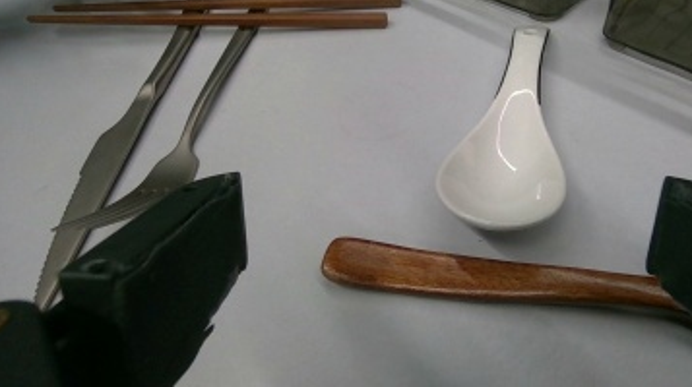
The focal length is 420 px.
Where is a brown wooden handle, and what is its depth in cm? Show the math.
Location: (365, 264)
Edges: (501, 299), (506, 262)
Apparent size = sqrt((506 - 501)^2 + (299 - 262)^2) = 37 px
Actual size: about 1.1 cm
Distance = focal length * actual size / apparent size = 420 * 1.1 / 37 = 12.5 cm
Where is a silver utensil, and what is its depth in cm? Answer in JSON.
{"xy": [173, 173], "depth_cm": 18.6}
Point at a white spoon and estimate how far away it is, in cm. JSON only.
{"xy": [501, 178], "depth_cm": 14.6}
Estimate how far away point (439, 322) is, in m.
0.128
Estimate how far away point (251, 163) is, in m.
0.186
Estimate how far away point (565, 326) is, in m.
0.122
